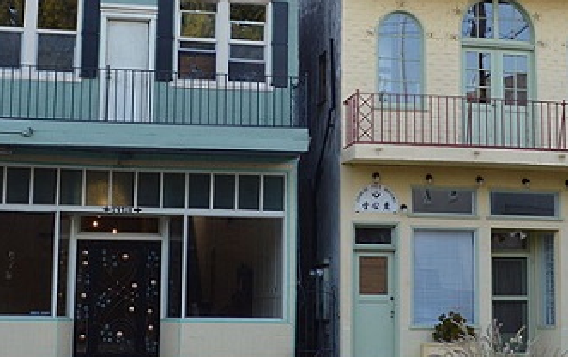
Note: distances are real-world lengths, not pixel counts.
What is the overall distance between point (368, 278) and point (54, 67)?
261 inches

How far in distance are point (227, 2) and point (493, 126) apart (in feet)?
17.8

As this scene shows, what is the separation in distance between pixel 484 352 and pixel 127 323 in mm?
12049

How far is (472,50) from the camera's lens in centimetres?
2150

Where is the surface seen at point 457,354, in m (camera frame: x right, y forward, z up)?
(1.38, 9.07, -1.40)

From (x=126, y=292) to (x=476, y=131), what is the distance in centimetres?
700

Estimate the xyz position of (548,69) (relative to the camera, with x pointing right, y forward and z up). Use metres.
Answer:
(5.04, 21.66, 2.08)

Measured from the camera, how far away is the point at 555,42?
21.8 metres

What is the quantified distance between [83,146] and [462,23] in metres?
7.49

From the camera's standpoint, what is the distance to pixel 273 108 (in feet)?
66.1

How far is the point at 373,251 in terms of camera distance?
20.6 meters

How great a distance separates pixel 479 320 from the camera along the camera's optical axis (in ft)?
68.1

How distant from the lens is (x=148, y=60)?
1996 cm

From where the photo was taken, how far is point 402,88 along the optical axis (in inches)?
826

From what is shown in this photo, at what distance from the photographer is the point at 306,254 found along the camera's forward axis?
22851 millimetres

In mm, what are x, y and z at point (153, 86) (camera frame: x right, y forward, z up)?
(-2238, 19824, 1579)

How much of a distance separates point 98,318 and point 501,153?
7.64 metres

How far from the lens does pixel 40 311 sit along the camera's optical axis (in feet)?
63.4
